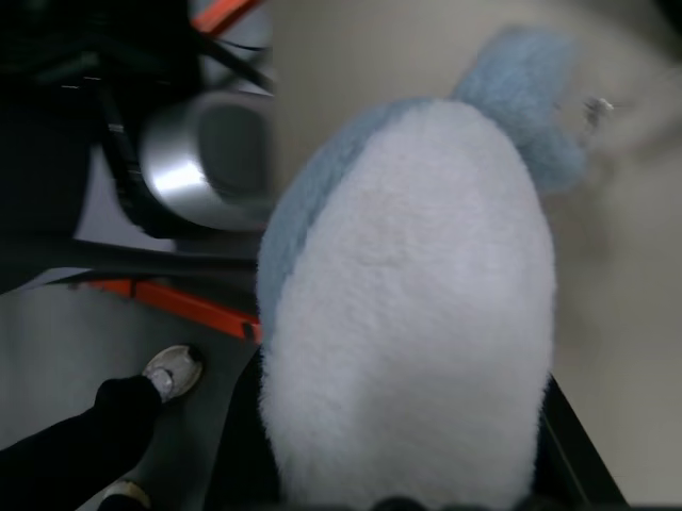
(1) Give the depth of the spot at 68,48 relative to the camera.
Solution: Its depth is about 21.3 centimetres.
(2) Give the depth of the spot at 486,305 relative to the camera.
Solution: Its depth is about 5.6 centimetres.
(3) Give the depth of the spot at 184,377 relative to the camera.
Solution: Its depth is about 90.4 centimetres.
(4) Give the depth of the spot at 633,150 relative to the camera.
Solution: Its depth is about 11.1 centimetres.
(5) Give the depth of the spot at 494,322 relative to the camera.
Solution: Its depth is about 5.7 centimetres.
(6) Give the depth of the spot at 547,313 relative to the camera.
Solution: Its depth is about 6.4 centimetres.
